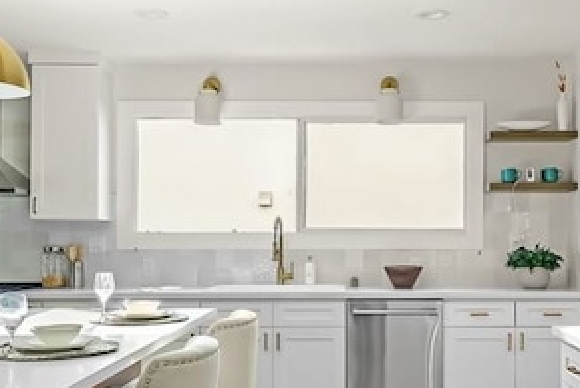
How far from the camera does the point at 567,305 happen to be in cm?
477

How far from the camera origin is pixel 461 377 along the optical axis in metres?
4.83

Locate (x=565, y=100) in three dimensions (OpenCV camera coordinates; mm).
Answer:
(1772, -600, 5254)

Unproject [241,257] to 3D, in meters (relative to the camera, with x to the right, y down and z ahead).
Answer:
(-0.33, 0.44, 5.64)

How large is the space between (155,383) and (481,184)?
3.85 metres

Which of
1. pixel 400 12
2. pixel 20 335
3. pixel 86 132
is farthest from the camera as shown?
pixel 86 132

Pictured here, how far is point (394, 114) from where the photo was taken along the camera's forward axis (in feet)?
17.8

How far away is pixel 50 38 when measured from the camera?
5174 millimetres

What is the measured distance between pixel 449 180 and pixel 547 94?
33.7 inches

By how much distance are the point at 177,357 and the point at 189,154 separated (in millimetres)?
3830

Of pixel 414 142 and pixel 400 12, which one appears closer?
pixel 400 12

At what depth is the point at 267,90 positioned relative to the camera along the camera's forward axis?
5.69 metres

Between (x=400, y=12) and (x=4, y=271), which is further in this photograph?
(x=4, y=271)

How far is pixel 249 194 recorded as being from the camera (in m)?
5.72

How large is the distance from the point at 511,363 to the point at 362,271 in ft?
4.02

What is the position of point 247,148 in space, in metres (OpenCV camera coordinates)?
(-0.29, -0.31, 5.76)

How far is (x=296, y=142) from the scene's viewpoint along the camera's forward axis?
5.68 metres

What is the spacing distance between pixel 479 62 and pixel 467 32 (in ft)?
2.52

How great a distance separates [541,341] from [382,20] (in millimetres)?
2083

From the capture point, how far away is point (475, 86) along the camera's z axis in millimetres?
5541

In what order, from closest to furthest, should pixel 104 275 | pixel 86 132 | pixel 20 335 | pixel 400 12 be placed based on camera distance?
pixel 20 335 → pixel 104 275 → pixel 400 12 → pixel 86 132

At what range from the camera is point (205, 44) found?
206 inches

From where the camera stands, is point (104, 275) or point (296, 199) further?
point (296, 199)
